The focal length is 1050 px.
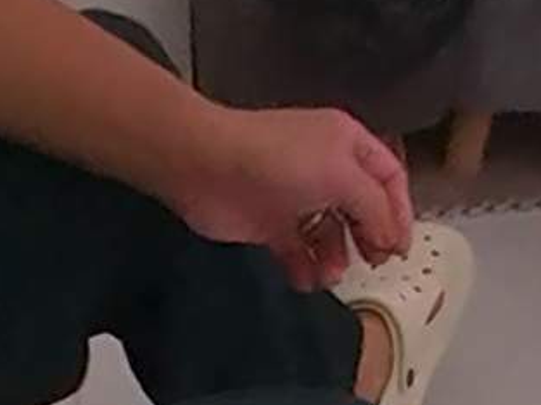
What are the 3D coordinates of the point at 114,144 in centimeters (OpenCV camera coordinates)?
(-6.5, -2.4, 44.8)

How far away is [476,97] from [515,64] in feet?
0.204

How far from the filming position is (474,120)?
1156mm

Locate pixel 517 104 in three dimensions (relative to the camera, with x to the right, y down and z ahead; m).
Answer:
(0.269, -0.107, 1.128)

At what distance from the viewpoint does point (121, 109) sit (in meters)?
0.443

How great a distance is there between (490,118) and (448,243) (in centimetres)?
34.0

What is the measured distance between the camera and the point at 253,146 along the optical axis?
461mm

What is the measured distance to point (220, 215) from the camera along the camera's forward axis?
0.465m

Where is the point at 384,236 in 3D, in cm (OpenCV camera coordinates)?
(5.3, 1.6, 48.4)

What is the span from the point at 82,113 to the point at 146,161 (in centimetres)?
3.4

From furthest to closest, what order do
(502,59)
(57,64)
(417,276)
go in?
1. (502,59)
2. (417,276)
3. (57,64)

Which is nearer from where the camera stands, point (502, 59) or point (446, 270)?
point (446, 270)

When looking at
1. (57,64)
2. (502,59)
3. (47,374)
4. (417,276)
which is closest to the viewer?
(57,64)

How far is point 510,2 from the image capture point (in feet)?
3.602

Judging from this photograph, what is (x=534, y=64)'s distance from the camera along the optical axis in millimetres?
1079

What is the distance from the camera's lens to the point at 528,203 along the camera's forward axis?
45.17 inches

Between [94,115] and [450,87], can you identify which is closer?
[94,115]

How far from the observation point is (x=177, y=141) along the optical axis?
1.465 ft

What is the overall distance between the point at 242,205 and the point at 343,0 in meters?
0.636

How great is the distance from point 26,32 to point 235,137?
9.5cm

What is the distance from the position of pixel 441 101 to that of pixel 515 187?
0.423 ft

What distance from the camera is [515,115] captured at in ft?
3.675

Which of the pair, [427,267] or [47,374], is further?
[427,267]
